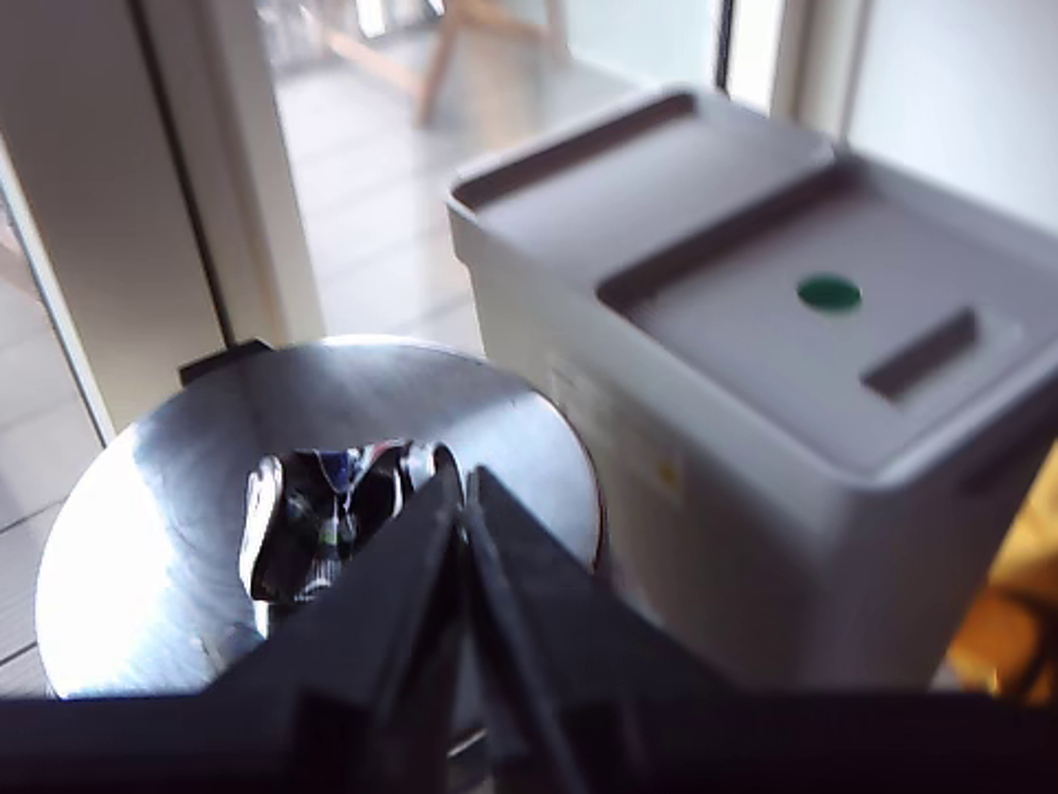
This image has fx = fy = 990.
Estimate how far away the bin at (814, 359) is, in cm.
59.7
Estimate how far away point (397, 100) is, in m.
0.89
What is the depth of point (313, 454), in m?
0.49
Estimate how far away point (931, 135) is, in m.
1.03
